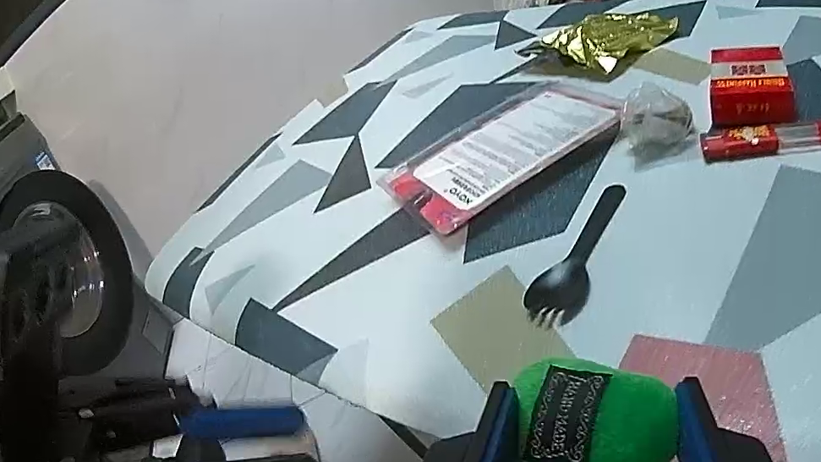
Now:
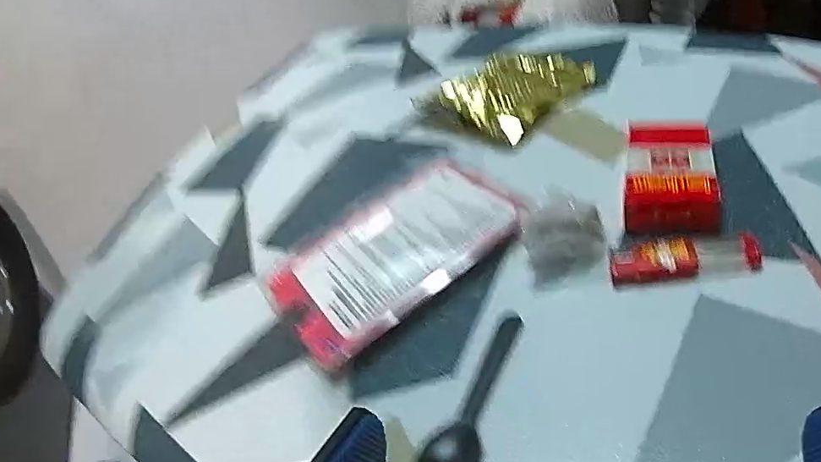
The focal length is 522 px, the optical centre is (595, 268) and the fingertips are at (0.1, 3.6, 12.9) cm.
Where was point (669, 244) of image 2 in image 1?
[752, 129]
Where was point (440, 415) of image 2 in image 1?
[549, 261]
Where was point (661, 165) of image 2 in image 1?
[741, 72]
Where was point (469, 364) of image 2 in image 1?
[575, 222]
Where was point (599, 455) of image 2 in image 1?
[697, 282]
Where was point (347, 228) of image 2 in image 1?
[461, 139]
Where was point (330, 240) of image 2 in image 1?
[445, 149]
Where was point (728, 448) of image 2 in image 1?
[814, 274]
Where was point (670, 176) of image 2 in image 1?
[749, 77]
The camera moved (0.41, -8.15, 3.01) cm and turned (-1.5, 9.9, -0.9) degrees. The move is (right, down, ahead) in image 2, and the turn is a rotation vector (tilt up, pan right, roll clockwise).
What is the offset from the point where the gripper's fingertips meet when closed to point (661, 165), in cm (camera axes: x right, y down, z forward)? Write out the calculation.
In image 1: (741, 72)
Lens distortion: too large to triangulate
Depth ≈ 31.8 cm
Right of the camera = (x - centre x) × depth / focal length = (661 - 595) × 31.8 / 522 = 4.0 cm
Down from the camera = (y - centre y) × depth / focal length = (165 - 268) × 31.8 / 522 = -6.3 cm
Offset = (right, down, depth) - fingertips = (4.0, -6.3, 31.8) - (0.1, 3.6, 12.9) = (3.9, -9.9, 18.9) cm
Between the fingers? no
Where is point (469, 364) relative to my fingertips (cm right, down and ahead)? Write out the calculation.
In image 1: (575, 222)
Lens distortion: small
Without the rotation = (575, 222) rotated by (1.5, -9.9, 0.9) degrees = (484, 206)
Disparity in y = 206 - 364 = -158 px
Pixels from centre = 206 - 268 = -62 px
Depth = (focal length × move down - pixels from centre × move ahead) / disparity = (522 × (-8.15) - (-62) × 3.01) / (-158) = (-4254.3 - (-186.62)) / (-158) = -4067.68 / (-158) = 25.7 cm
Right of the camera ≈ -6.5 cm
Down from the camera ≈ 4.9 cm
Offset = (right, down, depth) - fingertips = (-6.5, 4.9, 25.7) - (0.1, 3.6, 12.9) = (-6.6, 1.3, 12.8) cm
Between the fingers? no
